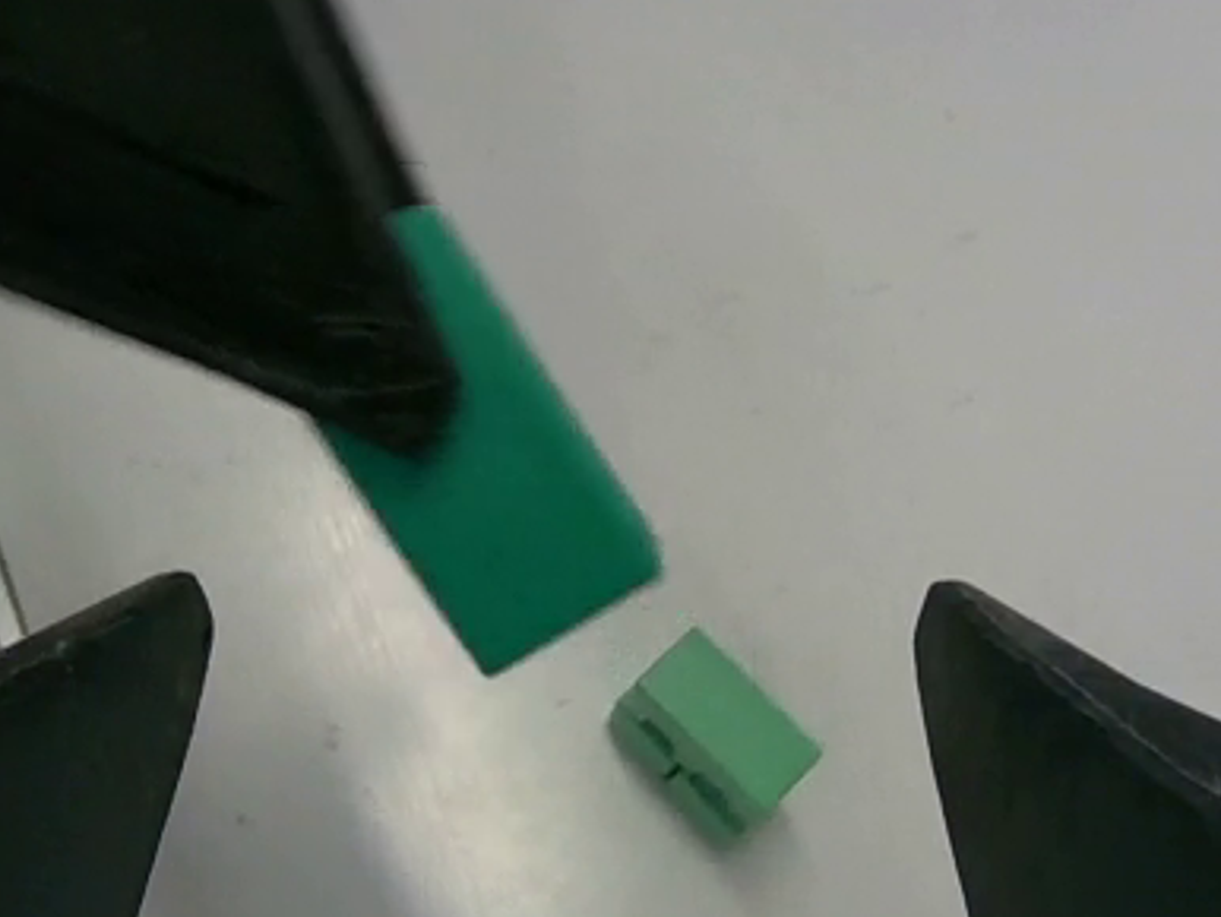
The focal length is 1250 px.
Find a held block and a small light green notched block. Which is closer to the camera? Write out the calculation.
Held block: at (504, 469), depth ≈ 17.6 cm
Small light green notched block: at (713, 735), depth ≈ 39.9 cm
Comparison: 17.6 < 39.9
Closer to the camera: held block
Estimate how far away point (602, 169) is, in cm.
56.8
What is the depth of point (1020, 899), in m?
0.111
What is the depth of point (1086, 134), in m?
0.612
